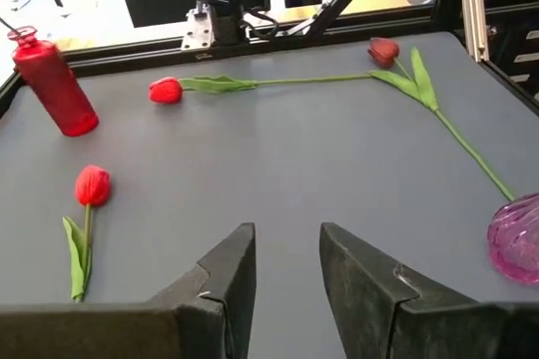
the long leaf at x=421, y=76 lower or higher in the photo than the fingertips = Higher.
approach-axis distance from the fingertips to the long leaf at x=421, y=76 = 0.343 m.
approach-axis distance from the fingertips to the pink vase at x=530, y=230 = 0.099 m.
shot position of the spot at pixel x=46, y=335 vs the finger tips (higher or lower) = Lower.
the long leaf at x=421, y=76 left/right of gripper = Right.
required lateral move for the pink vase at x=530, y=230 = Right.
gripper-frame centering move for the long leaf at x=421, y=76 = Right by 0.201 m, then up by 0.043 m.
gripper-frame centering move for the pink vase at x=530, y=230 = Right by 0.177 m, then down by 0.051 m.
